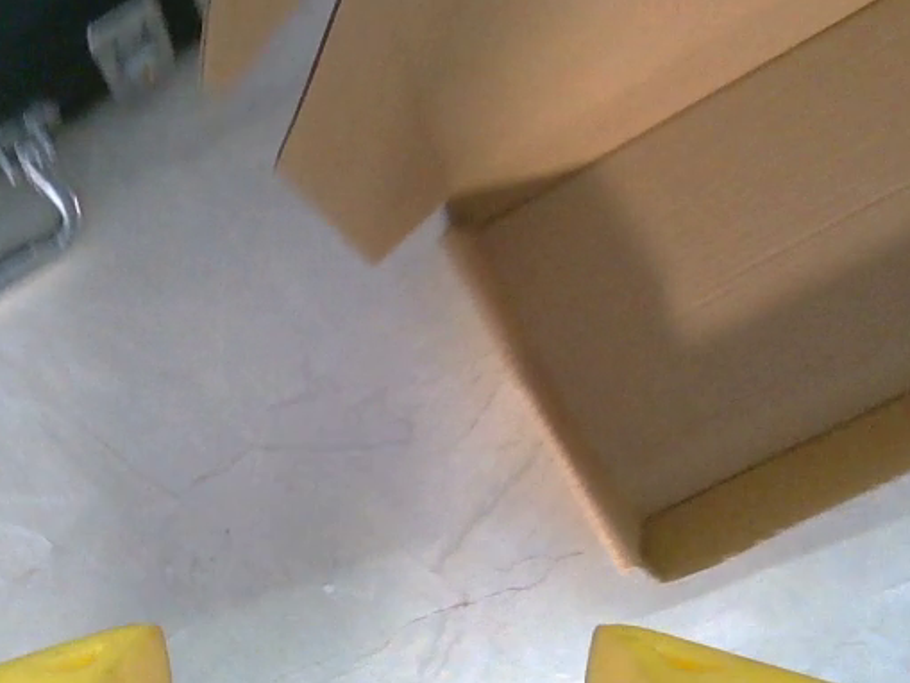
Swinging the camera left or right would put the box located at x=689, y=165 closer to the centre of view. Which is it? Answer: right
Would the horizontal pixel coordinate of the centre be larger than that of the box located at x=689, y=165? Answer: no
